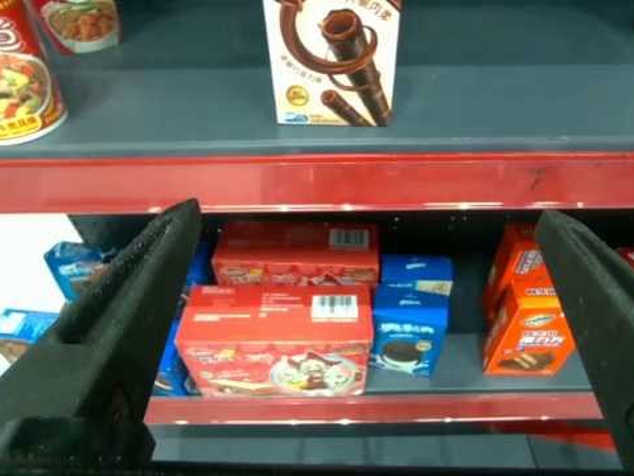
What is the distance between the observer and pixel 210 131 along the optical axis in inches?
12.43

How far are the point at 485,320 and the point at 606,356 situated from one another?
601 mm

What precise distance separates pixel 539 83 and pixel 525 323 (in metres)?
0.294

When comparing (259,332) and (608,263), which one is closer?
(608,263)

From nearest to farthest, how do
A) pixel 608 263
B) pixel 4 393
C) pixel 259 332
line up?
pixel 4 393
pixel 608 263
pixel 259 332

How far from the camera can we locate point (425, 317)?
0.526 meters

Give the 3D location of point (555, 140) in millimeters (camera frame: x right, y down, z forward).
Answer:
(169, -69, 298)

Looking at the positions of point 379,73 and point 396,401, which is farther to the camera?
point 396,401

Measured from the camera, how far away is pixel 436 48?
400 mm

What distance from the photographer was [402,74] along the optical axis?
36.5 centimetres

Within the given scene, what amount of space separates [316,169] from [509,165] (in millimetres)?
130

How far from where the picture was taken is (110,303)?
90 mm

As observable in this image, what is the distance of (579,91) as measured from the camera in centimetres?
34.9

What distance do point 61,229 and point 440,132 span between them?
552 mm

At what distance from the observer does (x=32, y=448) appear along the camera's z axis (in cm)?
6.3

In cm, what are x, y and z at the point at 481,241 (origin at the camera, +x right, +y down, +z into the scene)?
(28.6, 0.6, 73.7)

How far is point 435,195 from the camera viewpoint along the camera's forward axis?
11.74 inches

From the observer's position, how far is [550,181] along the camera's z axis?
0.288 metres

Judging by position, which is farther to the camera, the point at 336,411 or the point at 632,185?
the point at 336,411

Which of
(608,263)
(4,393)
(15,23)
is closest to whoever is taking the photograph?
(4,393)

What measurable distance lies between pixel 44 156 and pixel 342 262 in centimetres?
34.3

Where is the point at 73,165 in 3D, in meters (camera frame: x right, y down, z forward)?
(-0.168, -0.050, 0.302)

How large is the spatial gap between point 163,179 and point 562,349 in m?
0.533
